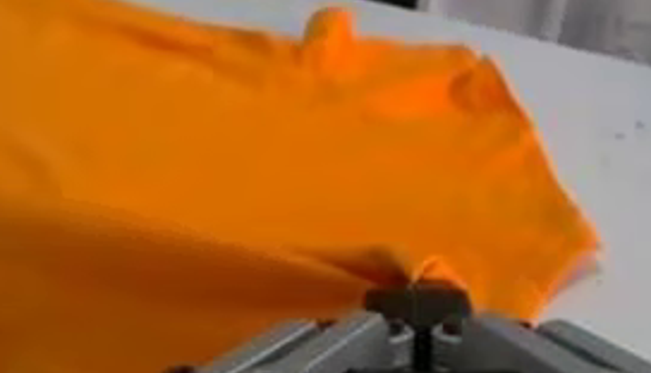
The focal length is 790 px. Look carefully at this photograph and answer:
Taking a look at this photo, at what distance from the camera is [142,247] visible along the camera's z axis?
0.283 meters

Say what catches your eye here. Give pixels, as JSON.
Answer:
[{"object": "T-shirt", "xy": [415, 273]}]

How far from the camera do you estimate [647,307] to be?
35.9 cm

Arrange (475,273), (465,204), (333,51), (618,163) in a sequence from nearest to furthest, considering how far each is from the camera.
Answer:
(475,273), (465,204), (618,163), (333,51)

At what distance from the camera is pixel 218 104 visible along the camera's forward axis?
47.4 cm

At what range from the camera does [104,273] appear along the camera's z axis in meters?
0.283

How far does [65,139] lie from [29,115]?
34mm

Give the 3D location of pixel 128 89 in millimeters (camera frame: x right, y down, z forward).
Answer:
(-118, -59, 475)

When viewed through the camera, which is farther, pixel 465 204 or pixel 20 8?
pixel 20 8

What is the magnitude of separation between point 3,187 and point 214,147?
0.361 ft

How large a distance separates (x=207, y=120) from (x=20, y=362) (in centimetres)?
20.6

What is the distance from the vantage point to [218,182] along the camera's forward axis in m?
0.404

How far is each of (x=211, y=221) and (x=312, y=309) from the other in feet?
0.373

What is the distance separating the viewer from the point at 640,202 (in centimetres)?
43.9

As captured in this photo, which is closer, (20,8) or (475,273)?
(475,273)

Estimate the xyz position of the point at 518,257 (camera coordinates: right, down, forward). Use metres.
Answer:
(0.092, 0.033, 0.372)

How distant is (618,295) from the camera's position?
0.364m

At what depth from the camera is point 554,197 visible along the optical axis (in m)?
0.417
